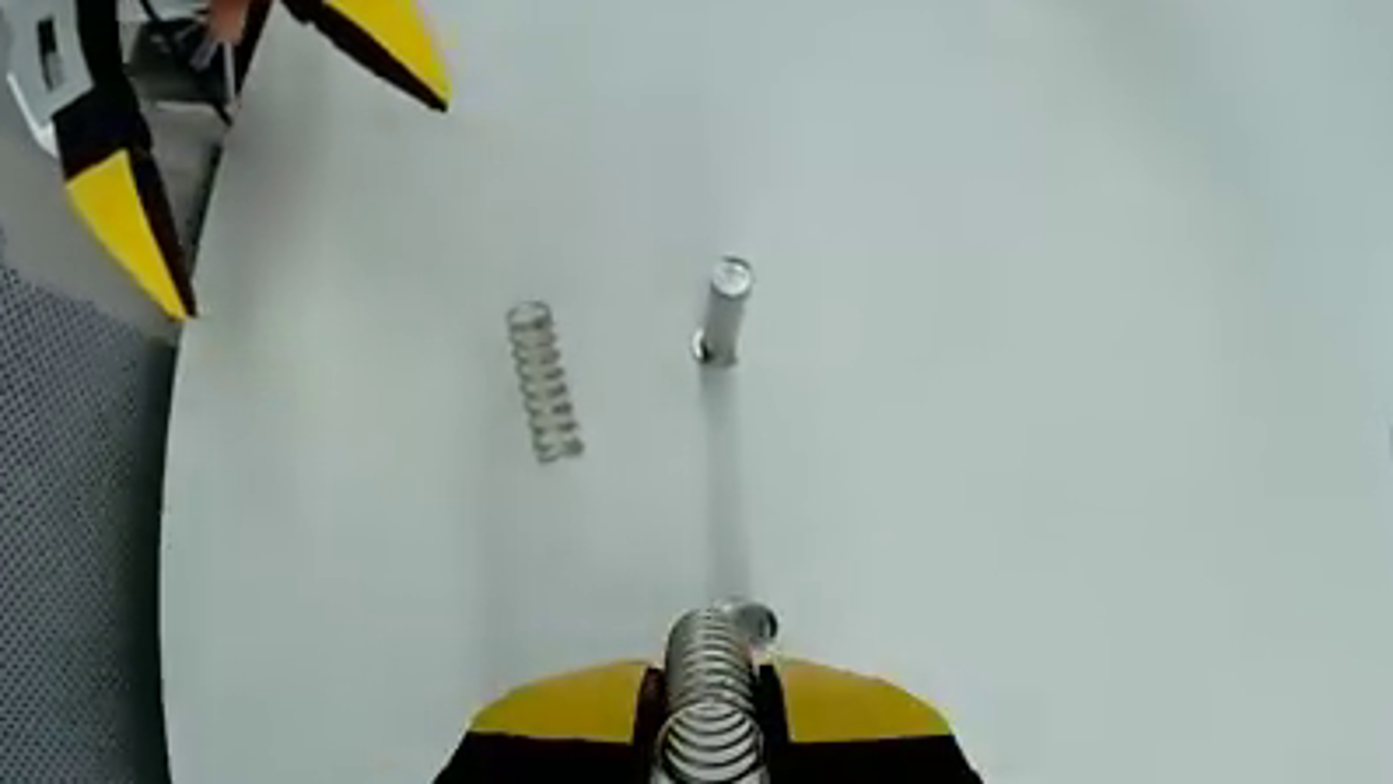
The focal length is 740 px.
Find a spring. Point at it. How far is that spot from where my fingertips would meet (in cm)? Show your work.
Where the fingertips would meet: at (702, 685), depth ~ 12.5 cm
Spring: at (540, 376), depth ~ 24.7 cm
Ahead = object depth - fingertip depth = 24.7 - 12.5 = 12.2 cm
Right of the fingertips ~ -5.1 cm
Down from the fingertips ~ -5.2 cm
Straight-line distance = sqrt(ahead**2 + right**2 + down**2) = sqrt(12.2**2 + (-5.1)**2 + (-5.2)**2) = 14.2 cm
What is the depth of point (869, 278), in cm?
26.5
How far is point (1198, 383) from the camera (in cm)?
25.7
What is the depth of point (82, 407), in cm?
21.8
